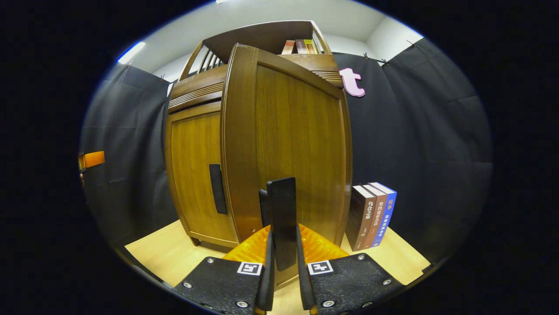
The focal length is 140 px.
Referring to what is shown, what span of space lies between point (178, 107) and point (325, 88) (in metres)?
0.46

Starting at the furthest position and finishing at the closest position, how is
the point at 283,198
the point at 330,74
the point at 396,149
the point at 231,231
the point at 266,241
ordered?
1. the point at 396,149
2. the point at 231,231
3. the point at 330,74
4. the point at 283,198
5. the point at 266,241

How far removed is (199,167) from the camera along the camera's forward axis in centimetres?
36.2

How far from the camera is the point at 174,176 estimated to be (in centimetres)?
37.6

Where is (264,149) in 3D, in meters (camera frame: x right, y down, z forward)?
(-0.019, -0.014, 0.159)

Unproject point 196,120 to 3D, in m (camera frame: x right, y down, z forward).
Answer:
(-0.258, -0.140, 0.353)

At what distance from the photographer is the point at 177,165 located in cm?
37.0

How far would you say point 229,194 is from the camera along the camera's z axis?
0.446 ft

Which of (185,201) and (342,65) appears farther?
(342,65)

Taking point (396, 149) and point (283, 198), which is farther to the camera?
point (396, 149)

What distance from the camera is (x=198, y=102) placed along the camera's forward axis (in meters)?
0.35

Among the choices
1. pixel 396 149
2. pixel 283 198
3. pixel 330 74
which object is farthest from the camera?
pixel 396 149

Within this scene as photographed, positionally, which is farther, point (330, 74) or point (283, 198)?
point (330, 74)

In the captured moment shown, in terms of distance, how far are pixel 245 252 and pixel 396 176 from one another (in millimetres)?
1110

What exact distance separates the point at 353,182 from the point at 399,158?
1.395 ft

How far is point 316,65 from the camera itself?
305 millimetres

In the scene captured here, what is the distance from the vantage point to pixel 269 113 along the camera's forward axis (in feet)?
0.53

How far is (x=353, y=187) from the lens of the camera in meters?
0.52

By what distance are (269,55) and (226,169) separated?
0.627 feet

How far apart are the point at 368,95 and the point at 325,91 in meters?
0.86

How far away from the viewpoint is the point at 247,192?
148 mm

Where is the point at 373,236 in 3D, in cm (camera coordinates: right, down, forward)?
(35.9, 33.6, 38.1)

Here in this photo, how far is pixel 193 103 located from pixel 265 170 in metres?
0.39
